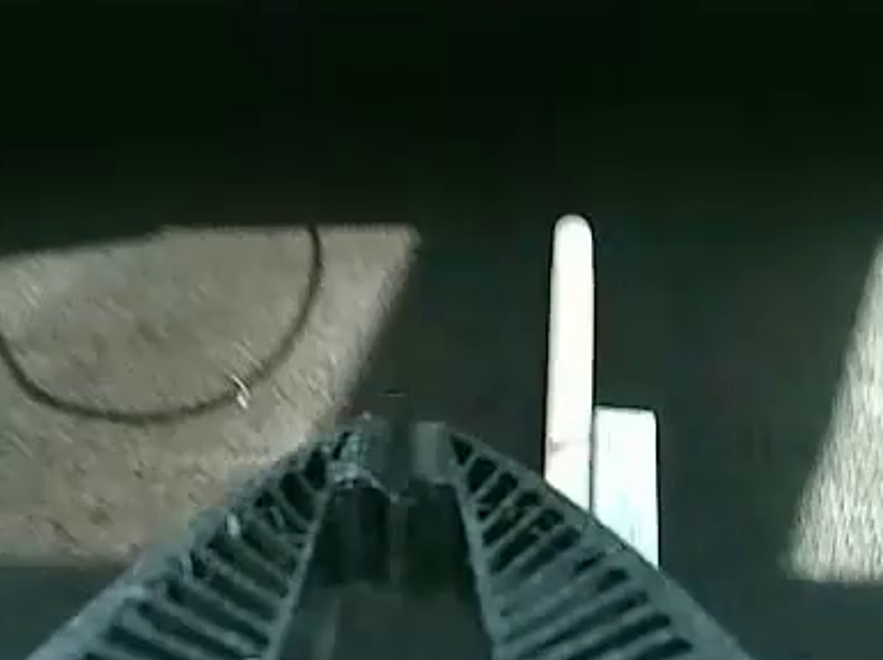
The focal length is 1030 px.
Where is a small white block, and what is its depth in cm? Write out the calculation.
Location: (624, 466)
Opposite edges: (592, 486), (657, 486)
Size in pixels = 657 − 592 = 65 px
Physical size ≈ 1.8 cm
Depth = focal length × physical size / size in pixels = 1030 × 1.8 / 65 = 28.5 cm
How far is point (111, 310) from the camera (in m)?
0.32
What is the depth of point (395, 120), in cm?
35.9
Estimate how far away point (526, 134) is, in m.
0.36
